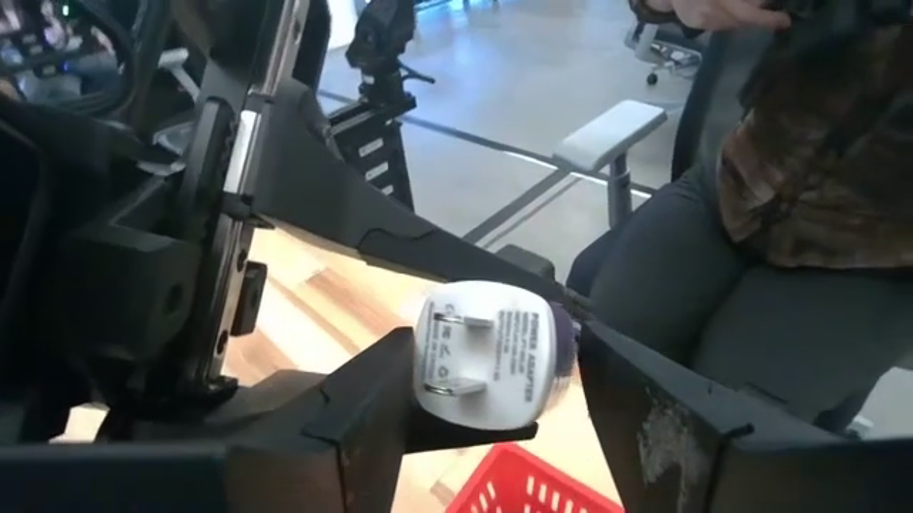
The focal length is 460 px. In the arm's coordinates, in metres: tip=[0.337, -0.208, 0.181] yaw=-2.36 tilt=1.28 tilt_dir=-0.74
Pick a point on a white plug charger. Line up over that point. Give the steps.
White plug charger: at (491, 355)
Spot straight below the gripper: (502, 341)
Offset right in the image ≈ -0.002 m
Offset up in the image ≈ -0.015 m
Image right, in the arm's axes = (cos(yaw), sin(yaw)) = (cos(-2.36), sin(-2.36)) = (-0.710, -0.704)
Image up, in the arm's axes = (-sin(yaw), cos(yaw)) = (0.704, -0.710)
Move = offset right · image right + offset up · image up = -0.002 · (-0.710, -0.704) + (-0.015) · (0.704, -0.710) = (-0.009, 0.012) m
New position = tip + move = (0.337, -0.208) + (-0.009, 0.012) = (0.328, -0.196) m
Distance to move = √((-0.009)² + 0.012²) = 0.015 m
Already lined up (within 0.02 m)? 0.015 < 0.02, so yes
